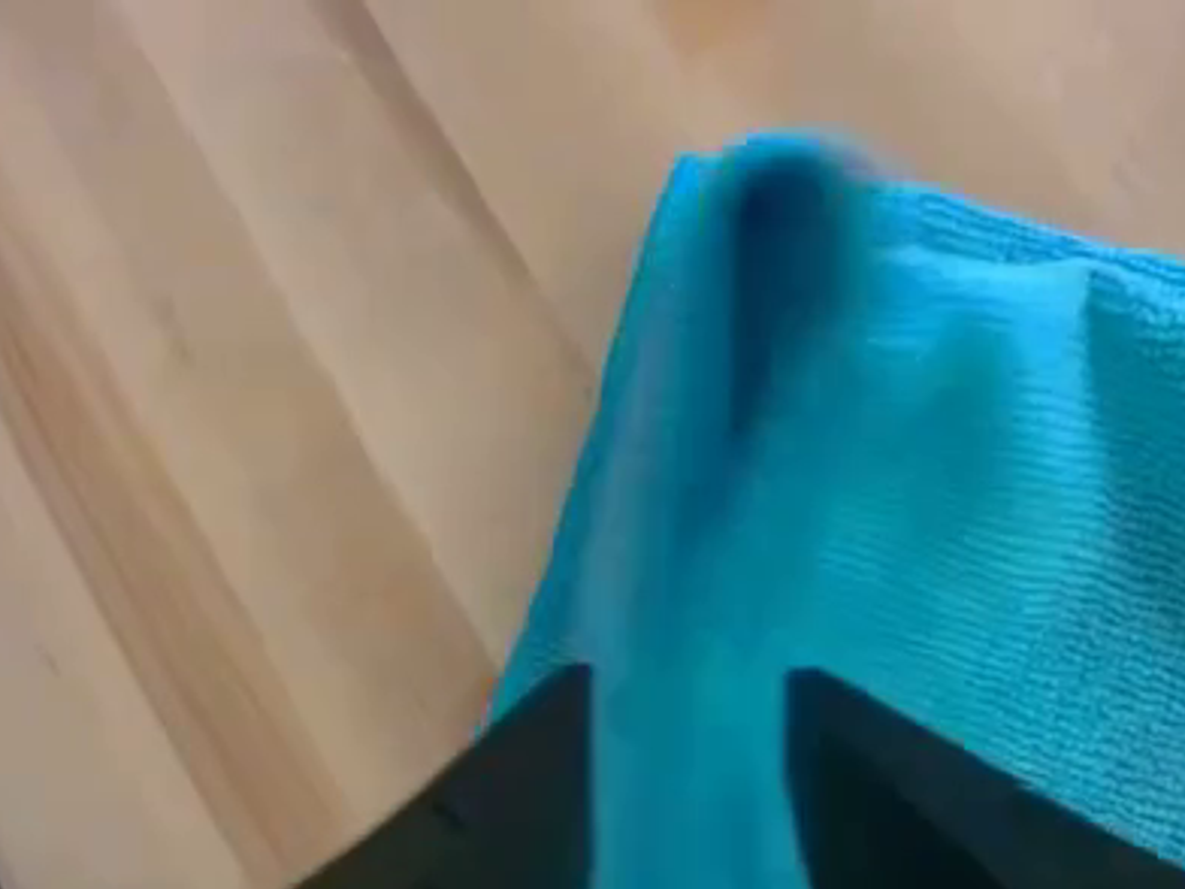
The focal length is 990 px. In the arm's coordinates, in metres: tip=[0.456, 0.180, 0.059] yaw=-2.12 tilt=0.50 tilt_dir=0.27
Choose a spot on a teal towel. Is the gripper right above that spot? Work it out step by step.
Teal towel: at (1159, 512)
Where the gripper would land: (807, 653)
Offset right in the image ≈ 0.050 m
Offset up in the image ≈ 0.022 m
Image right, in the arm's axes = (cos(yaw), sin(yaw)) = (cos(-2.12), sin(-2.12)) = (-0.522, -0.853)
Image up, in the arm's axes = (-sin(yaw), cos(yaw)) = (0.853, -0.522)
Move = offset right × image right + offset up × image up = 0.050 × (-0.522, -0.853) + 0.022 × (0.853, -0.522) = (-0.007, -0.054) m
Target = tip + move = (0.456, 0.180) + (-0.007, -0.054) = (0.449, 0.126) m
Distance to move = √((-0.007)² + (-0.054)²) = 0.054 m
Lined up (within 0.02 m)? 0.054 ≥ 0.02, so no
